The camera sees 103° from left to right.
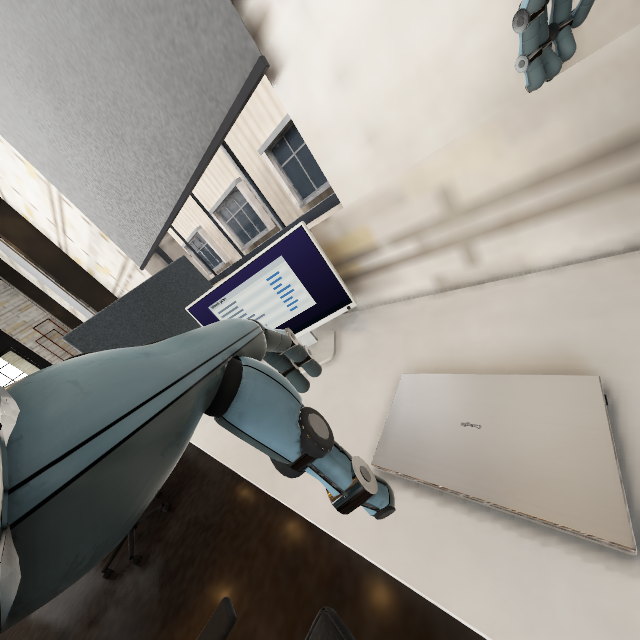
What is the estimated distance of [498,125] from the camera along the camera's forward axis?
1.655 ft

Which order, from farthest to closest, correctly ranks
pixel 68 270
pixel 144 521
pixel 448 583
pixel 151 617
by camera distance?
pixel 68 270 → pixel 144 521 → pixel 151 617 → pixel 448 583

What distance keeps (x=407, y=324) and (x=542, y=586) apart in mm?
582

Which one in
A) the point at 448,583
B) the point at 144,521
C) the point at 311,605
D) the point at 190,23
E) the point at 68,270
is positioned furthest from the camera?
the point at 68,270

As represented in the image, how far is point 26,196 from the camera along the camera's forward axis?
6.507ft

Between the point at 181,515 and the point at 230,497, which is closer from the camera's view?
the point at 230,497

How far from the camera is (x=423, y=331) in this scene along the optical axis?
724mm

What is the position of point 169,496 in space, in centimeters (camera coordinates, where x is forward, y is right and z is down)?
(217.0, -129.5, 151.9)

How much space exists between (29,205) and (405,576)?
3335mm

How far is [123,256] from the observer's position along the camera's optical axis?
6.194 ft

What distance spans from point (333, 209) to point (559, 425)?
83.3 cm

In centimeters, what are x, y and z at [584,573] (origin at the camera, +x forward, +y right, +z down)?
(27.8, 29.1, 27.9)

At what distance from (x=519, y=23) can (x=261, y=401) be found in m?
0.398

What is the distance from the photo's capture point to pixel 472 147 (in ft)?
1.789

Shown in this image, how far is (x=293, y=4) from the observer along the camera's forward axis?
1.720ft

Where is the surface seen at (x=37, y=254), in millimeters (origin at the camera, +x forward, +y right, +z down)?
(2399, -2687, -623)

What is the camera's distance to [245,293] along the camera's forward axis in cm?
86.4

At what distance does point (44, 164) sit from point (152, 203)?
0.844m

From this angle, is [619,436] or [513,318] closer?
[619,436]

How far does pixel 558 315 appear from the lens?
52.0 centimetres

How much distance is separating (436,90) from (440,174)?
15.9 centimetres

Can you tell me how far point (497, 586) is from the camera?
30.6 centimetres
